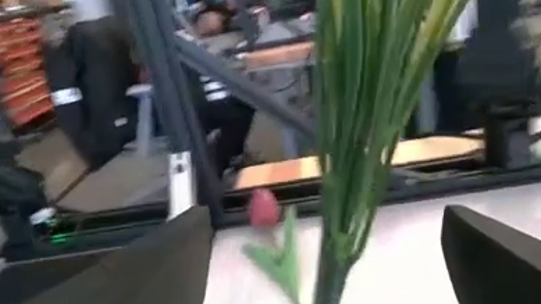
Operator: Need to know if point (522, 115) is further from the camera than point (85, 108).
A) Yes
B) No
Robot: B
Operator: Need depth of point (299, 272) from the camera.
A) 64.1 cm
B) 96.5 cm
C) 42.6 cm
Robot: C
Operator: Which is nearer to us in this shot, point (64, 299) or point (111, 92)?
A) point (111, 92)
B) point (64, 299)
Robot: B
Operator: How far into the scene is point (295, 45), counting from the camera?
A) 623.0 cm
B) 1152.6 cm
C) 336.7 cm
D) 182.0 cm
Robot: D
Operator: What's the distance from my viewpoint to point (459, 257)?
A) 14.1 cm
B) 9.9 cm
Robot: B
